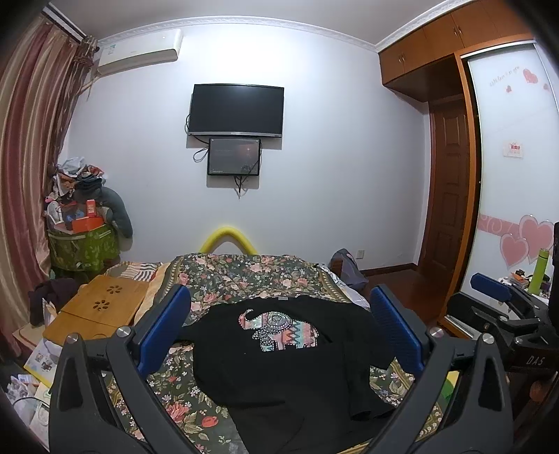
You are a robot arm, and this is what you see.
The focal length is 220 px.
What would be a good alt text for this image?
Blue-padded gripper above a dark shirt laid out on a bed.

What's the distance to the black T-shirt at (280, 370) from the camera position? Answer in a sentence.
I'd say 14 inches.

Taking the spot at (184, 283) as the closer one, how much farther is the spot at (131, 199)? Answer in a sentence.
That's about 26 inches.

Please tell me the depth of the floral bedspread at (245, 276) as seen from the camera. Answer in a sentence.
It's about 37 inches away.

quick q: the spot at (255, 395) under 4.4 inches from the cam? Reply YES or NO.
NO.

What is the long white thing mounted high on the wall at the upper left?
It is an air conditioner unit.

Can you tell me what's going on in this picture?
A gripper with blue pads is held over a bed where a dark shirt is spread out, in a white-walled room with a screen on the wall and a wooden door.

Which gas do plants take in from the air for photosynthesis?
Carbon dioxide

